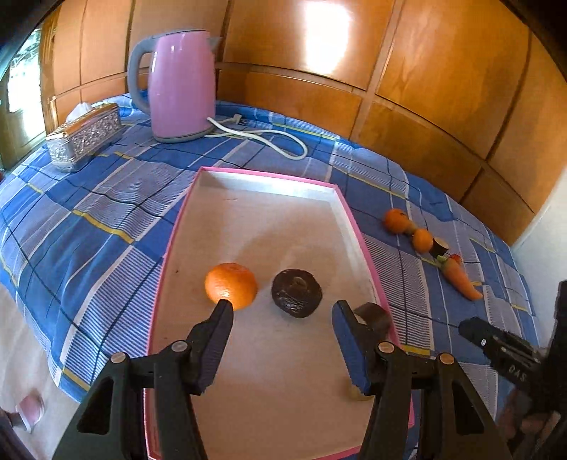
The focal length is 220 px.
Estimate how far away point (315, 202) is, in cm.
29.1
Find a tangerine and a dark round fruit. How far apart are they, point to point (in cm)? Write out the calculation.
Tangerine: pixel (231, 281), depth ≈ 15.3 cm
Dark round fruit: pixel (296, 291), depth ≈ 17.2 cm
Difference in the image plane ≈ 4.9 cm
Depth difference = 17.2 - 15.3 = 1.9 cm
Straight-line distance = sqrt(difference in the image plane^2 + depth difference^2) = sqrt(4.9^2 + 1.9^2) = 5.3 cm
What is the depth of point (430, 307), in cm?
22.2
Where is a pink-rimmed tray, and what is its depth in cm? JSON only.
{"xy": [278, 400], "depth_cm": 13.1}
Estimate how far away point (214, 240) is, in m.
0.216
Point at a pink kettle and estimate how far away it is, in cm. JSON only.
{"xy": [191, 91], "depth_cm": 30.4}
